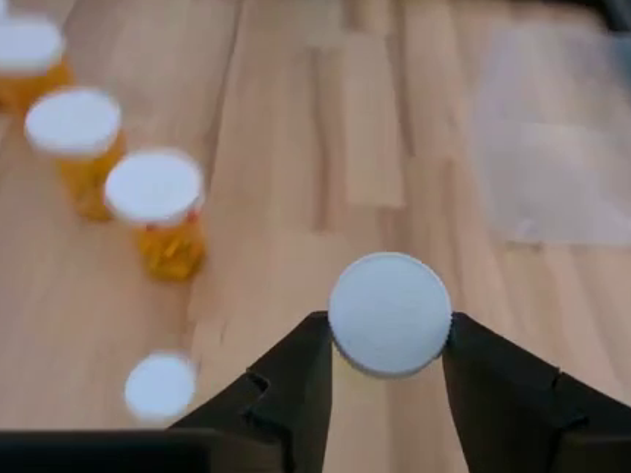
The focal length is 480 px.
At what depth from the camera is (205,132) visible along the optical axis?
0.352 m

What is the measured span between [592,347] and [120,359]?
10.88 inches

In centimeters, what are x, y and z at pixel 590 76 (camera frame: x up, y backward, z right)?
(15.5, -44.4, 26.8)

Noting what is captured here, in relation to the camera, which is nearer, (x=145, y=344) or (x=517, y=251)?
(x=145, y=344)

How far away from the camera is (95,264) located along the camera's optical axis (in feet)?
0.932

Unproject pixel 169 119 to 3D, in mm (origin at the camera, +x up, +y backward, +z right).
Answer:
(85, -356, -106)

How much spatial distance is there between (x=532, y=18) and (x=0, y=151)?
50.1 centimetres

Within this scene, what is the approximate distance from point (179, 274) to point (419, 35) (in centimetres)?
32.7

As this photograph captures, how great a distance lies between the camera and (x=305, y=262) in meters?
0.298

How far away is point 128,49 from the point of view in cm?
39.6

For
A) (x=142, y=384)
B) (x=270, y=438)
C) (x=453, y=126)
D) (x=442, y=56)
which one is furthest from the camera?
(x=442, y=56)

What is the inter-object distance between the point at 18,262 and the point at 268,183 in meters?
0.155

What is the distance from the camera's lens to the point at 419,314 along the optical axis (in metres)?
0.101

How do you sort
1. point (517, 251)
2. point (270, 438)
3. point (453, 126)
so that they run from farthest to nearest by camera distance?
1. point (453, 126)
2. point (517, 251)
3. point (270, 438)

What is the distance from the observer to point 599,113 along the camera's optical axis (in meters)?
0.414

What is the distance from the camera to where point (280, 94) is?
0.383 meters

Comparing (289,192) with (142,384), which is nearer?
(142,384)

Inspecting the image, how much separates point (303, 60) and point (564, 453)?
0.398 meters

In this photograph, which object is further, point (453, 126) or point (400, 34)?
point (400, 34)

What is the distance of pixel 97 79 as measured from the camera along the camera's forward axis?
0.371 meters

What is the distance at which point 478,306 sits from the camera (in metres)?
0.291

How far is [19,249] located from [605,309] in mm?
365

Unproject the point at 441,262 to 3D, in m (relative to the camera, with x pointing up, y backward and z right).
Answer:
(-0.017, -0.307, 0.083)
